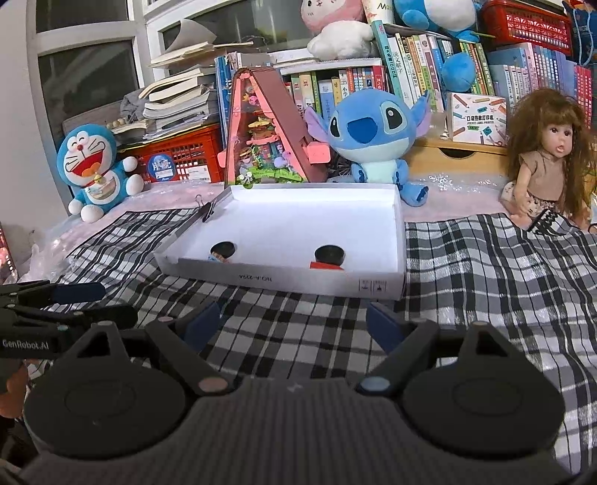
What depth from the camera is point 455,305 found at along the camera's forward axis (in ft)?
0.748

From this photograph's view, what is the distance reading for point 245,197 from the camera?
0.498 m

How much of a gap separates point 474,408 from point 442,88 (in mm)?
584

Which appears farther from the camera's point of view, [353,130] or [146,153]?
[146,153]

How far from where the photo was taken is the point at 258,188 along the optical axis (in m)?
0.488

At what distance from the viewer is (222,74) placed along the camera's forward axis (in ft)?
1.634

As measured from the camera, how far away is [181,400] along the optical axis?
48 millimetres

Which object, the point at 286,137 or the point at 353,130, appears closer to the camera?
the point at 353,130

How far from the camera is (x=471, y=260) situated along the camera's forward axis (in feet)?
0.864

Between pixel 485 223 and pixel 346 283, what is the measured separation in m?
0.233

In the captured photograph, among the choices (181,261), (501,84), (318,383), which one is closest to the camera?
(318,383)

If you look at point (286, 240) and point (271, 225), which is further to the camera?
point (271, 225)

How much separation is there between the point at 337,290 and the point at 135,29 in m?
1.015

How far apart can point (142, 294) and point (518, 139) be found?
2.033 ft

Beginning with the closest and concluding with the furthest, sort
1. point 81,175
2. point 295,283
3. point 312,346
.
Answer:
point 312,346
point 295,283
point 81,175

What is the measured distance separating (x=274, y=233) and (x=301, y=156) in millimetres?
152

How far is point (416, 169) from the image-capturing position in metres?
0.484

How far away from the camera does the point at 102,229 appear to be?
0.508m

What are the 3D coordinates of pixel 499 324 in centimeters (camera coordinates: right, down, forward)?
(19.7, 8.3, 20.5)

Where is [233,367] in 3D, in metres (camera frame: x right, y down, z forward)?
(-0.053, 0.111, 0.217)

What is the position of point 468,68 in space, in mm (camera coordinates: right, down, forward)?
(312, -306, 360)

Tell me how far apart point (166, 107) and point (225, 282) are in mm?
475

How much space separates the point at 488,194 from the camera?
40.8cm
